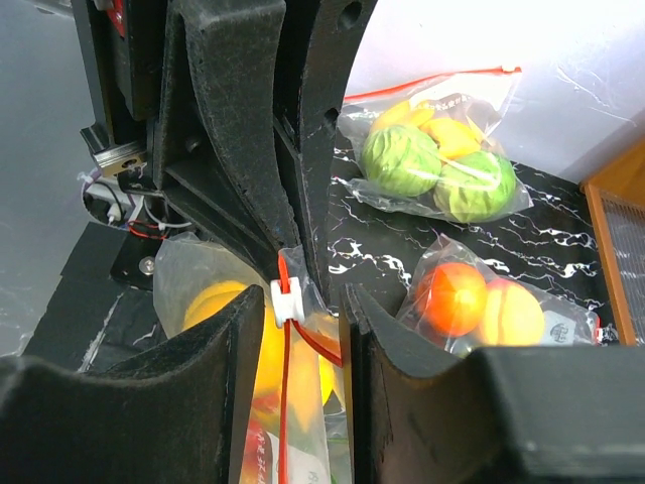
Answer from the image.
Input: Looking at the image, how far left or right of the fingertips is the fruit located at 450,292?
Output: Laterally, the fruit located at 450,292 lies away from the gripper tips by 0.14 metres to the right.
Input: Looking at the image, how far left or right of the fingertips is the bag located at 430,160?
Output: Laterally, the bag located at 430,160 lies away from the gripper tips by 0.14 metres to the right.
Input: Forward gap along the gripper's pointing direction between gripper tips and the bag located at 430,160?
Output: Only counting the approach direction, the bag located at 430,160 is forward of the fingertip plane by 0.30 metres.
Input: What forward distance along the gripper's axis separates the fingertips from the fruit located at 450,292?
Output: Along where the gripper points, the separation between its tips and the fruit located at 450,292 is 0.13 metres.
